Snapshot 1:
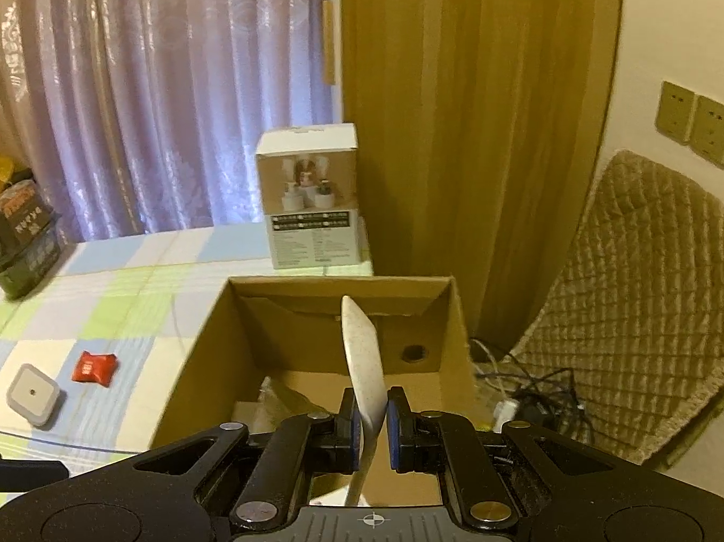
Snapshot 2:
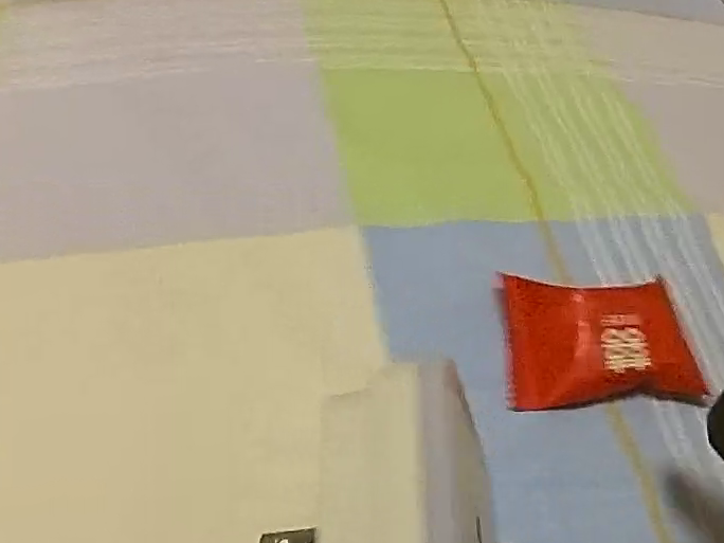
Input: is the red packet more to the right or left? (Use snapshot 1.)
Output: Left
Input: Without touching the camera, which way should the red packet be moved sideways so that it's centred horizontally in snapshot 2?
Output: Left
